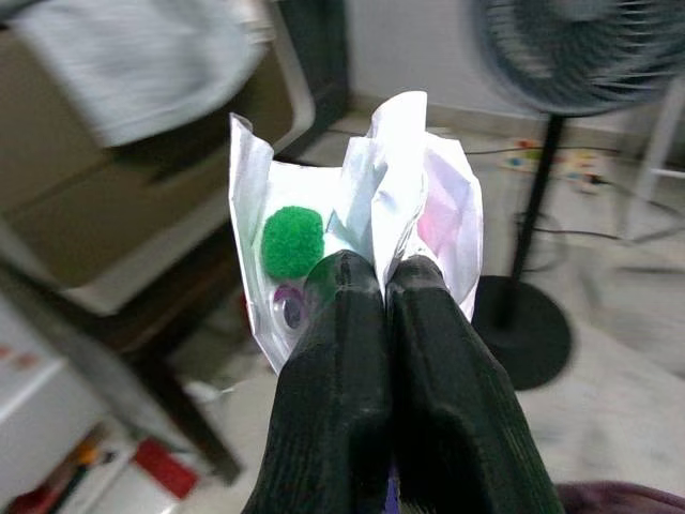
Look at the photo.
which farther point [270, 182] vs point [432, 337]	Point [270, 182].
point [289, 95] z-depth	21.4 inches.
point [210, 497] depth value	30.5 inches.
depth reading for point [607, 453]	30.5 inches.
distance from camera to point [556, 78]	19.7 inches.
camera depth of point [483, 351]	2.6 inches.
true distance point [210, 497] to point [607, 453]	28.2 inches.
